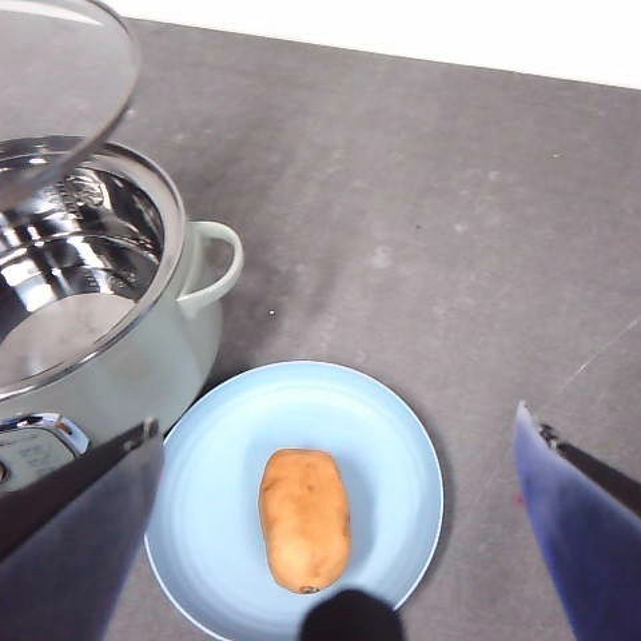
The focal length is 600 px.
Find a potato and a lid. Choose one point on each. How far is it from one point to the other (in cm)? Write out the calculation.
Potato: pixel (302, 493), depth ≈ 36.9 cm
Lid: pixel (0, 70), depth ≈ 76.6 cm
Gap in the image plane ≈ 58.8 cm
Depth gap = 76.6 − 36.9 = 39.7 cm
Total distance = √(gap in the image plane² + depth gap²) = √(58.8² + 39.7²) = 70.9 cm
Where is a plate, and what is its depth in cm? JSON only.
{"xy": [302, 403], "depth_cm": 46.3}
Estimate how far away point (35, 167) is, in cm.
45.8
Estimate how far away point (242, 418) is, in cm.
45.4
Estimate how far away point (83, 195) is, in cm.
47.4
